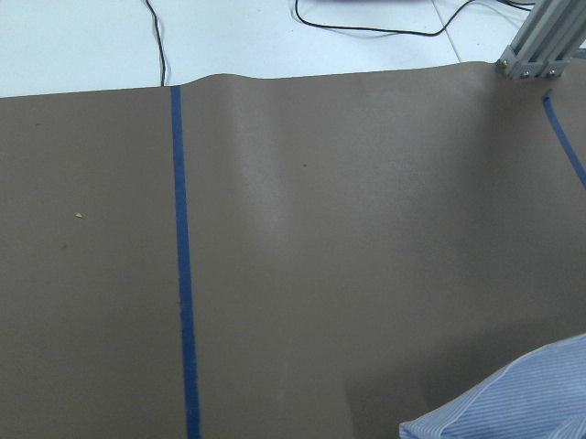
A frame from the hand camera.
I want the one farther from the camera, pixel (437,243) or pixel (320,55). Pixel (320,55).
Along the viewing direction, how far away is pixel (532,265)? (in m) 0.379m.
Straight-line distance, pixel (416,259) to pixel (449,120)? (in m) 0.169m.
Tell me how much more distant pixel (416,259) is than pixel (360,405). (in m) 0.057m.
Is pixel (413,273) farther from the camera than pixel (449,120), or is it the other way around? Pixel (449,120).
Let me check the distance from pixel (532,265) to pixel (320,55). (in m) 0.420m.
